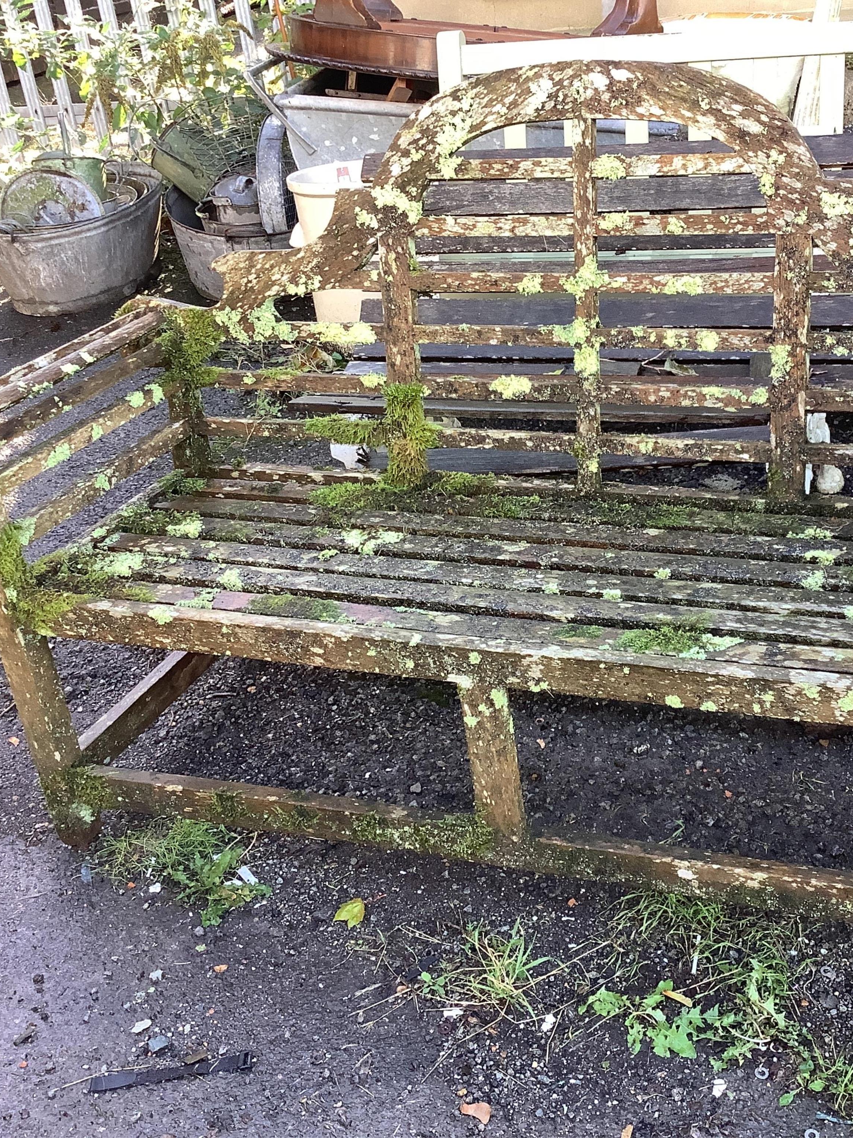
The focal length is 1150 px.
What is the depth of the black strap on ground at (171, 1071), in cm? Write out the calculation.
Opposite edges: (87, 1084), (251, 1059)
Physical size ≈ 31.3 cm
Size in pixels = √((251 − 87)² + (1084 − 1059)²) = 166 px
Depth = focal length × physical size / size in pixels = 1150 × 31.3 / 166 = 216.8 cm
